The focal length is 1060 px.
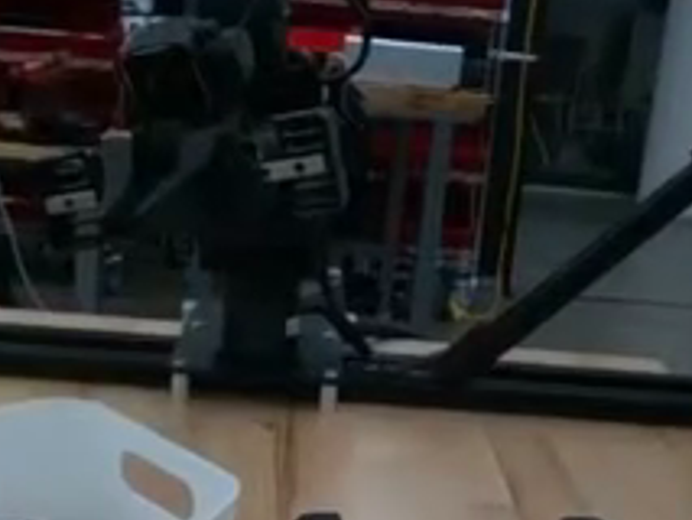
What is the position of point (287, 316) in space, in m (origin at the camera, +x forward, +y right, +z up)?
(0.780, -0.043, -0.044)

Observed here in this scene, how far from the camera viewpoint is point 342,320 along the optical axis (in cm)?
80.4

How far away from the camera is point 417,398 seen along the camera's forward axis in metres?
0.78

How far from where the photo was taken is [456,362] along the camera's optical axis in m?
0.79

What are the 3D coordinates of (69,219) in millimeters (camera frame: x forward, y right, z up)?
(639, -164, 22)

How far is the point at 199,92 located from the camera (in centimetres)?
61.2

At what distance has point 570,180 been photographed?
5.01 m

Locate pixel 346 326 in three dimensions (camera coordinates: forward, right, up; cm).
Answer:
(80.7, 0.0, -5.3)

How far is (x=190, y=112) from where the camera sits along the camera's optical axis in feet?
2.03

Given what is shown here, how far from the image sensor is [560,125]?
16.277 ft

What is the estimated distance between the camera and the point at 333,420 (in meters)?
0.73

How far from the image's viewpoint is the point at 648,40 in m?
4.96
